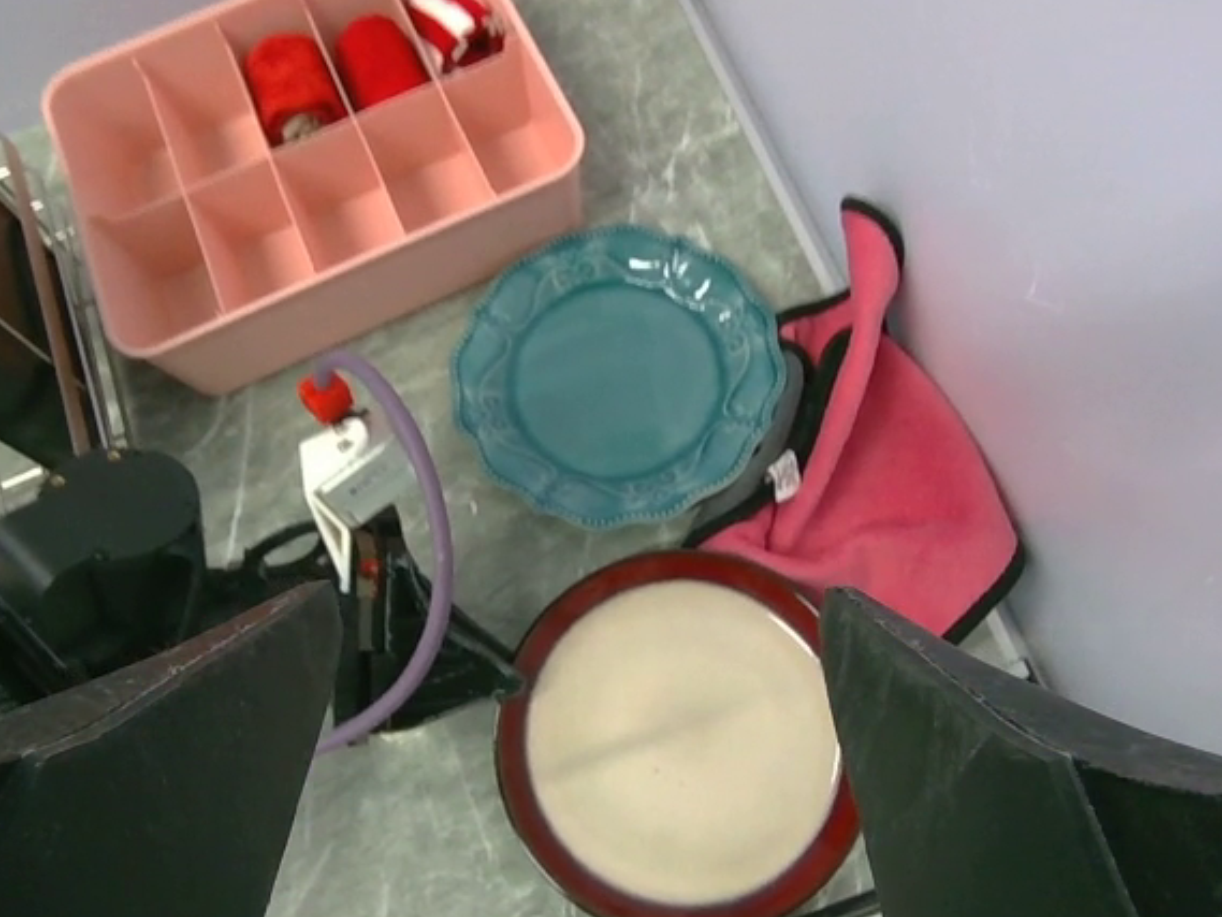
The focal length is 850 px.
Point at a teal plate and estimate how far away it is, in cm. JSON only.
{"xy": [619, 364], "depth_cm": 54.2}
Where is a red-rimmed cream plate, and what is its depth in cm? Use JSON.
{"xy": [677, 793], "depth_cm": 47.0}
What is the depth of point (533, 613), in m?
0.51
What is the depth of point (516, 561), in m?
0.52
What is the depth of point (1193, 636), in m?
0.37
